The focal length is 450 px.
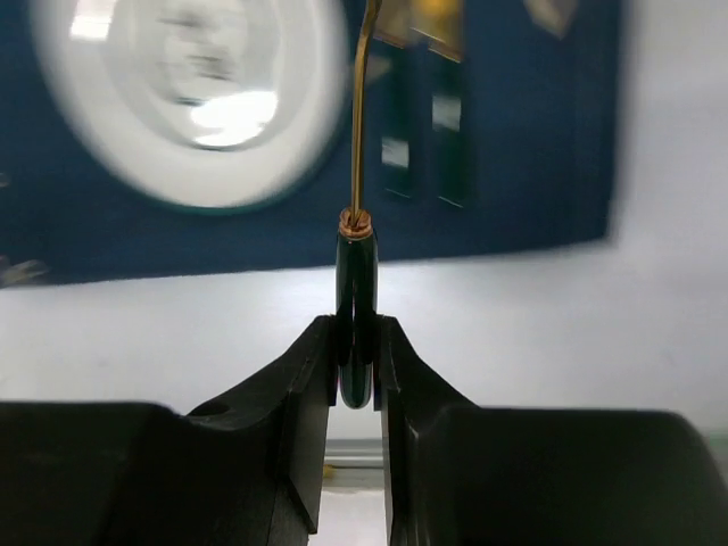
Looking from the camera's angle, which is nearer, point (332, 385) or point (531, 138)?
point (332, 385)

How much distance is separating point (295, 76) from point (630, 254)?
217 millimetres

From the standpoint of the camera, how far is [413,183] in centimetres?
26.0

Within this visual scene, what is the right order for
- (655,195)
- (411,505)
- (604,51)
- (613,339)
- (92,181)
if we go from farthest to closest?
(92,181), (613,339), (655,195), (604,51), (411,505)

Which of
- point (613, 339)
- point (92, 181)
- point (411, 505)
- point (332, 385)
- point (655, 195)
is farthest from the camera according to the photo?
point (92, 181)

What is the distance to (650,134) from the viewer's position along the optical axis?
9.06 inches

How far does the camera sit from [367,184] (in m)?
0.266

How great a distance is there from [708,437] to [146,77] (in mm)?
424

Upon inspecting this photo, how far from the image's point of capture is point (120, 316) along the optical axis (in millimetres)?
353

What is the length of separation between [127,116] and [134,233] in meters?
0.077

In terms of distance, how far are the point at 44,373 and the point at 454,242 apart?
382 millimetres

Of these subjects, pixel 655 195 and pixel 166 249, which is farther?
pixel 166 249

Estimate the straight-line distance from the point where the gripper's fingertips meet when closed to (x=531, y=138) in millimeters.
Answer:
156

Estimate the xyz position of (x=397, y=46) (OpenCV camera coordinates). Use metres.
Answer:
(0.012, -0.119, 0.236)

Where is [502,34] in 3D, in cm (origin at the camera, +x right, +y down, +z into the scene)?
(6.5, -11.9, 22.5)

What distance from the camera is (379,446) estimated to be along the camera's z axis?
32 mm

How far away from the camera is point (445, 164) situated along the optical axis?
0.253 meters

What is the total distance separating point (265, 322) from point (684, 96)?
286 mm

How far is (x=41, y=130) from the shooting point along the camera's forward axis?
298 millimetres

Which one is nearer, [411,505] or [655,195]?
[411,505]

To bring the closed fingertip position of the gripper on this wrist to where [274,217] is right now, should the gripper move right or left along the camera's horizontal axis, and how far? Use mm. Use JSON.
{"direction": "left", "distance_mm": 56}

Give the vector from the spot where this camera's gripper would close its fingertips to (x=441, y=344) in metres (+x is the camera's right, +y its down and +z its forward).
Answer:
(0.052, 0.031, 0.154)

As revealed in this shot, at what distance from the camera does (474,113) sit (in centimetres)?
24.0

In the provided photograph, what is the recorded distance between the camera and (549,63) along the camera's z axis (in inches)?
8.84

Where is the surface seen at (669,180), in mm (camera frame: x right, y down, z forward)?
(158, -48, 237)

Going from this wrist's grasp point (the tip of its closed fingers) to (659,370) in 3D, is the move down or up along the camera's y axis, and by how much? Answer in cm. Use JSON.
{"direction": "down", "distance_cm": 4.5}

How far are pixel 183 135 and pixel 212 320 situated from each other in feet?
0.443
